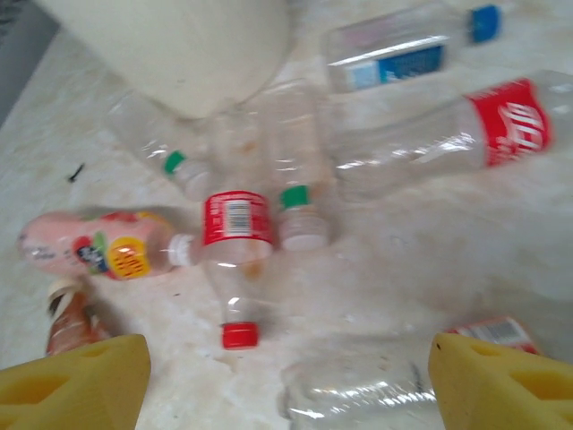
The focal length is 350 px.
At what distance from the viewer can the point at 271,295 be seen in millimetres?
323

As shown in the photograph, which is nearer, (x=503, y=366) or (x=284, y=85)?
(x=503, y=366)

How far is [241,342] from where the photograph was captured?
27.0cm

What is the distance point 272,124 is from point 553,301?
0.307 meters

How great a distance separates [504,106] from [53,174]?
55.0cm

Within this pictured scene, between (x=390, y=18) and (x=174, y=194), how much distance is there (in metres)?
0.299

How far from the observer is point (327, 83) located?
15.80 inches

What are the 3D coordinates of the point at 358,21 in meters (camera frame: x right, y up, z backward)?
(0.087, 0.241, -0.426)

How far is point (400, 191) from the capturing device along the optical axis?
12.74 inches

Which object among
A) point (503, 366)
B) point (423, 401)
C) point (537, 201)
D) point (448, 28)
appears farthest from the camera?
point (448, 28)

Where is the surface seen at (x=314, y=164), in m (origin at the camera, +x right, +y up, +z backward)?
(0.029, 0.056, -0.362)

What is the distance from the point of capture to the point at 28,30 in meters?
0.688

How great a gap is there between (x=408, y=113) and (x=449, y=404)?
1.047ft

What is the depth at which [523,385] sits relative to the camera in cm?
6.8

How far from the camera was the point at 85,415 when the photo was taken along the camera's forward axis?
6.6cm

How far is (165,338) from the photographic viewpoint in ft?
1.115

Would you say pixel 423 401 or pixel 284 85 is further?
pixel 284 85
